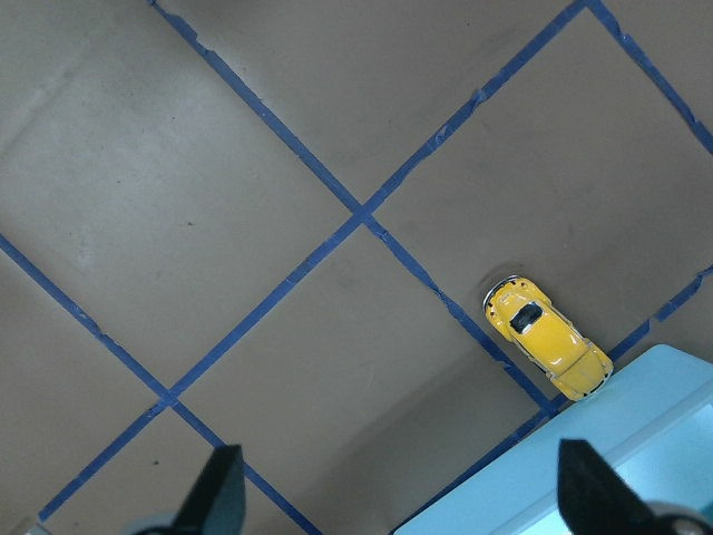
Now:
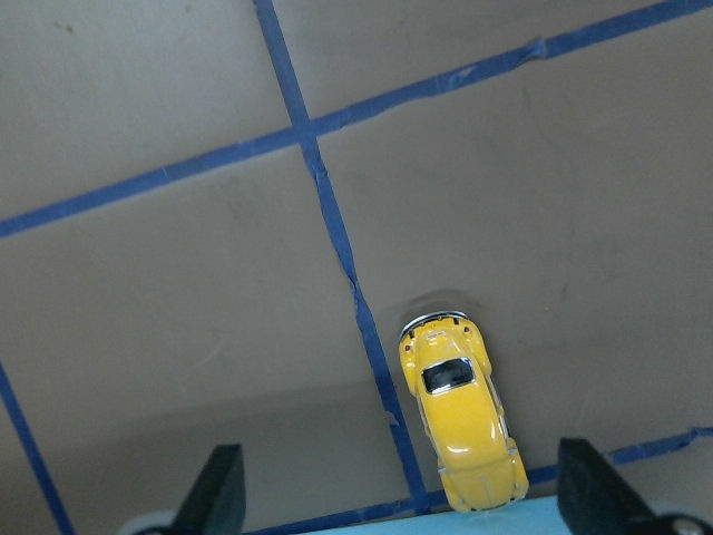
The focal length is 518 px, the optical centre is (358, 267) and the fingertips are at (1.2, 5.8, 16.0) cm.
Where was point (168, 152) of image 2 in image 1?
[284, 267]
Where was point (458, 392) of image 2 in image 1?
[538, 325]
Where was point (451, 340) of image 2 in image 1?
[517, 295]
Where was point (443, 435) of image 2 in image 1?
[542, 355]
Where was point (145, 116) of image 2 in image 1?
[260, 253]
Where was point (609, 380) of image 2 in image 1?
[628, 270]
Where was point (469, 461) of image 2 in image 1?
[567, 363]
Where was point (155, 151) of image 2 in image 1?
[275, 271]
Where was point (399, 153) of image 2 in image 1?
[426, 198]
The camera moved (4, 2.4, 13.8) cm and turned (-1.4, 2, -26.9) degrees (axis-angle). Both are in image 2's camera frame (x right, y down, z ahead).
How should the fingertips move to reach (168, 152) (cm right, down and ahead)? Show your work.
Same point in image 1: (284, 267)
Lens distortion: small
Corrected for the turn = (284, 267) rotated by (1.4, -2, 26.9) degrees = (277, 217)
Shift in x = 277 - 168 = 109 px
Pixels from centre = 277 - 358 = -81 px
Depth = (focal length × move right - pixels from centre × move ahead) / shift = (518 × 4 - (-81) × 13.8) / 109 = (2072 - (-1117.8)) / 109 = 3189.8 / 109 = 29.3 cm
Right of the camera = (x - centre x) × depth / focal length = (168 - 358) × 29.3 / 518 = -10.7 cm
Down from the camera = (y - centre y) × depth / focal length = (152 - 267) × 29.3 / 518 = -6.5 cm
From the fingertips = (right, down, depth) - fingertips = (-10.7, -6.5, 29.3) - (1.2, 5.8, 16.0) = (-11.9, -12.3, 13.3) cm
Between the fingers? no
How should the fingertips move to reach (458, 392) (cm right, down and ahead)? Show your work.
Same point in image 1: (538, 325)
Lens distortion: small, but the point shifts too little to triangulate reliably
Depth ≈ 27.1 cm
Right of the camera = (x - centre x) × depth / focal length = (458 - 358) × 27.1 / 518 = 5.2 cm
Down from the camera = (y - centre y) × depth / focal length = (392 - 267) × 27.1 / 518 = 6.5 cm
From the fingertips = (right, down, depth) - fingertips = (5.2, 6.5, 27.1) - (1.2, 5.8, 16.0) = (4.0, 0.7, 11.1) cm
Between the fingers? no
